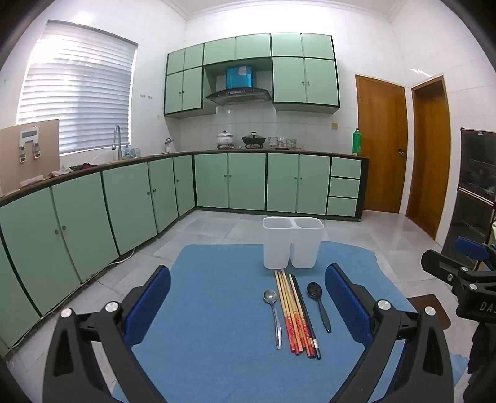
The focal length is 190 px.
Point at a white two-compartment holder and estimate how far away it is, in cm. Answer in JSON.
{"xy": [291, 242], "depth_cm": 45.6}
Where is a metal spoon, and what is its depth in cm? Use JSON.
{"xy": [274, 316], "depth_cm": 32.6}
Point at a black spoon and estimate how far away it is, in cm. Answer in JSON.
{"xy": [314, 291], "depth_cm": 37.2}
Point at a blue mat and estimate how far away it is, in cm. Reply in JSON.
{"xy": [217, 294], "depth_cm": 39.0}
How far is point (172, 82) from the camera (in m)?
2.074
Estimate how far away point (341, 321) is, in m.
0.296
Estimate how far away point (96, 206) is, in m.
1.010
